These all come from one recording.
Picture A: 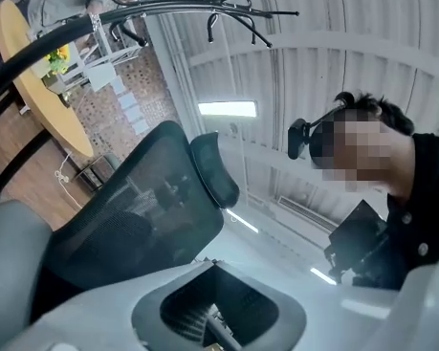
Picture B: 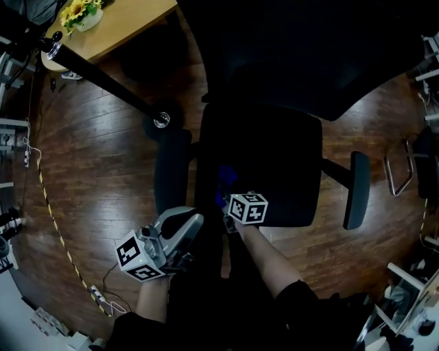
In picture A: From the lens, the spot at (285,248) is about 3.3 metres away.
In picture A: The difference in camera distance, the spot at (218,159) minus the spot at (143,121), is -1.7 metres.
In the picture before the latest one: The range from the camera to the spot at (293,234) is 2.5 metres.
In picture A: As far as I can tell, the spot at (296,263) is 2.9 metres from the camera.
